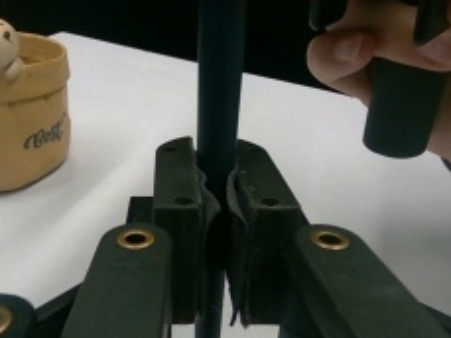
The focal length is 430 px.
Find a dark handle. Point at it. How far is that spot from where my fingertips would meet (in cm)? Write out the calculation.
Where the fingertips would meet: pixel (196, 174), depth ≈ 10.8 cm
Dark handle: pixel (408, 87), depth ≈ 15.2 cm
Forward = object depth - fingertip depth = 15.2 - 10.8 = 4.4 cm
Right of the fingertips ≈ 7.8 cm
Down from the fingertips ≈ -3.3 cm
Straight-line distance = √(forward² + right² + down²) = √(4.4² + 7.8² + (-3.3)²) = 9.5 cm
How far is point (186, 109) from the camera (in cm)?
40.7
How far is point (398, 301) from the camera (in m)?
0.060
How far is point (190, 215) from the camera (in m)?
0.080
